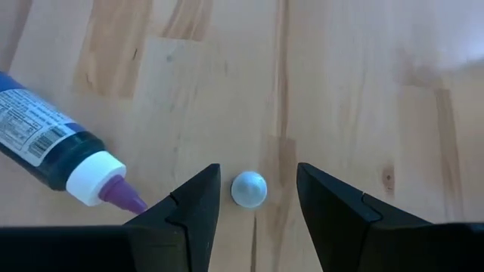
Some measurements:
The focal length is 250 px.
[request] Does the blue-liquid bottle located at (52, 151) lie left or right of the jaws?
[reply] left
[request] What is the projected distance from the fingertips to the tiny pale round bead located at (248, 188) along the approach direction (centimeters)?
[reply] 3
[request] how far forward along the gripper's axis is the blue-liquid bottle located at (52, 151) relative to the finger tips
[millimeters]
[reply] 15
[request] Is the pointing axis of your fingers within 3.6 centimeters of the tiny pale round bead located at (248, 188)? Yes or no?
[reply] yes
